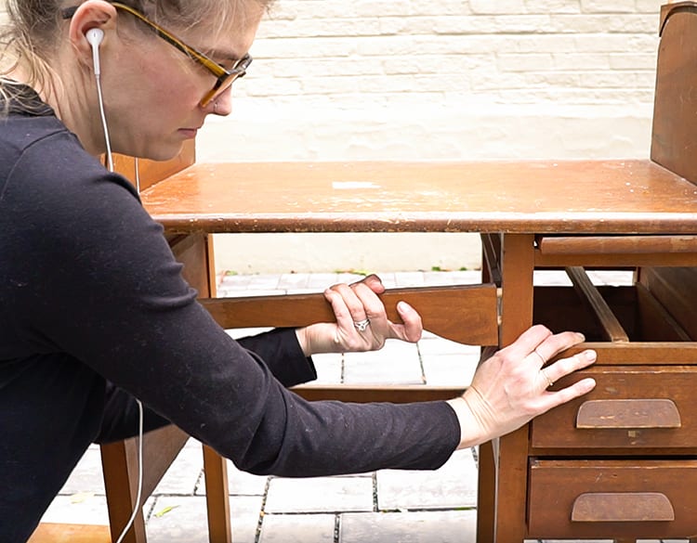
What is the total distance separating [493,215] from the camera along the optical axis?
46.1 inches

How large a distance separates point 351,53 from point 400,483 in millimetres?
2948

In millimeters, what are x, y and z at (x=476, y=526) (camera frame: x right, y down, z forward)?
(364, 728, 2127)

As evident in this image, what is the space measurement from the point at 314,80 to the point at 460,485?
295 centimetres

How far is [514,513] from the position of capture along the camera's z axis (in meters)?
1.35

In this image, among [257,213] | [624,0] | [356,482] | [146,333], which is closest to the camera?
[146,333]

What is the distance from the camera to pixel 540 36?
4.51 metres

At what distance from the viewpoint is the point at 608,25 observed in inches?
176

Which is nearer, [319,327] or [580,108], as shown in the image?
[319,327]

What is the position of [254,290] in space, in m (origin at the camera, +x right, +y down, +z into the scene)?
(-0.56, 0.11, 4.40)

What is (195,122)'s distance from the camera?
105 cm

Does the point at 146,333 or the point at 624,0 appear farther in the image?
the point at 624,0

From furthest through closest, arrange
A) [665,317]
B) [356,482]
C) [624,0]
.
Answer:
[624,0]
[356,482]
[665,317]

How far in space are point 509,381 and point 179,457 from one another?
1.74 meters

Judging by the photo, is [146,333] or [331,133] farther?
[331,133]

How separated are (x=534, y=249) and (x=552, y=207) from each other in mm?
75

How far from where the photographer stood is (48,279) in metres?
0.84

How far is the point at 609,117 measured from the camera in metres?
4.58

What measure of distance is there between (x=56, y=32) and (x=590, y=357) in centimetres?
94

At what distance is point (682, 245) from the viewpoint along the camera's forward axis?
119 cm

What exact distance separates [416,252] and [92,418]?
3747mm

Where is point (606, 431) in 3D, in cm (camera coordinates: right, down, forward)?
(44, 27, 128)

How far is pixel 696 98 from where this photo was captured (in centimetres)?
145
